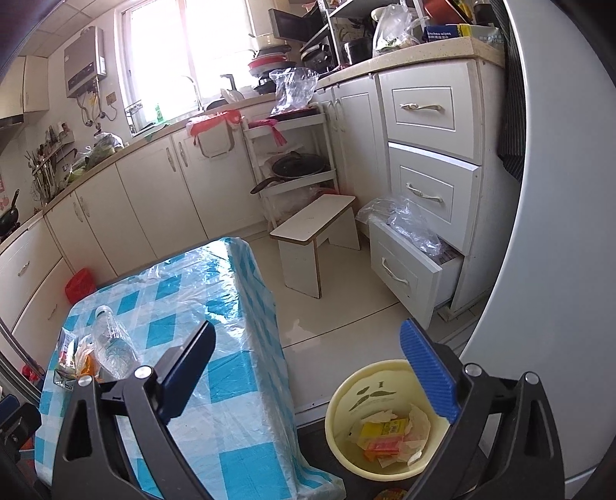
Which one's nearer, pixel <451, 222> or pixel <479, 94>?
=> pixel <479, 94>
Which one's nearer, pixel <213, 363> or pixel <168, 175>?
=> pixel <213, 363>
Which one's nearer, pixel <287, 152> or pixel <375, 222>?
=> pixel <375, 222>
